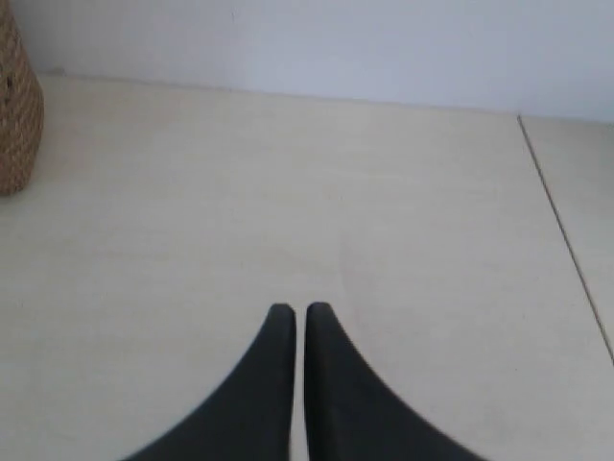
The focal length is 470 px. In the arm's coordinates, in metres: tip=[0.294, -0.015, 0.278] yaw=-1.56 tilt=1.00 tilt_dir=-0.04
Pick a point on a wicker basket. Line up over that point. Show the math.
Wicker basket: pixel (20, 88)
Spot straight below the gripper: below the image
Offset right in the image: about -0.240 m
Offset up in the image: about 0.299 m
Image right, in the arm's axes = (cos(yaw), sin(yaw)) = (cos(-1.56), sin(-1.56)) = (0.011, -1.000)
Image up, in the arm's axes = (-sin(yaw), cos(yaw)) = (1.000, 0.011)
Move = offset right * image right + offset up * image up = -0.240 * (0.011, -1.000) + 0.299 * (1.000, 0.011) = (0.296, 0.243) m
Goal = tip + move = (0.294, -0.015) + (0.296, 0.243) = (0.590, 0.228) m
Distance to move = sqrt(0.296^2 + 0.243^2) = 0.383 m
Lined up before moving (within 0.02 m)? 0.383 >= 0.02, so no
